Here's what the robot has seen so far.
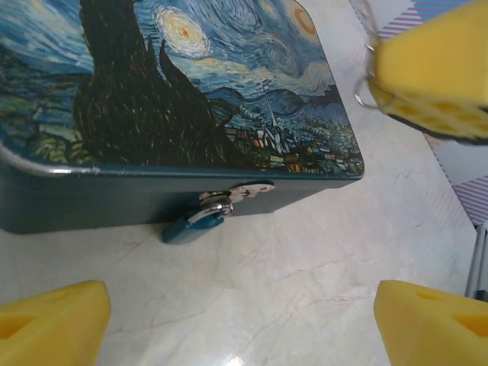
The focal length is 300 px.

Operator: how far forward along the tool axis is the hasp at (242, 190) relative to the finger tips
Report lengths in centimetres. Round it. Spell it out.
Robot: four centimetres
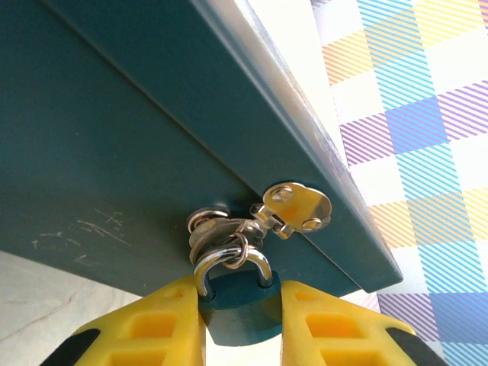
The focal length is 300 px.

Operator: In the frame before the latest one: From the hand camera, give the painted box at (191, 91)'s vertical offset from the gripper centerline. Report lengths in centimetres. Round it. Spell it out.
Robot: up: five centimetres
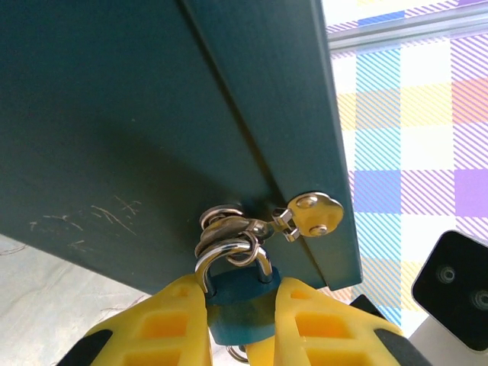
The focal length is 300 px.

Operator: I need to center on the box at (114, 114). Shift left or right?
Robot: left
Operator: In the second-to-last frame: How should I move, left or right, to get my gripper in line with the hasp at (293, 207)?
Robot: right
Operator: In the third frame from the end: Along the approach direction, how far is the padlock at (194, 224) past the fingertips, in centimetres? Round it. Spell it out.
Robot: six centimetres
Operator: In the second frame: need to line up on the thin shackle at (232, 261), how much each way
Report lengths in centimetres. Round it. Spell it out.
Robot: left: zero centimetres and up: two centimetres
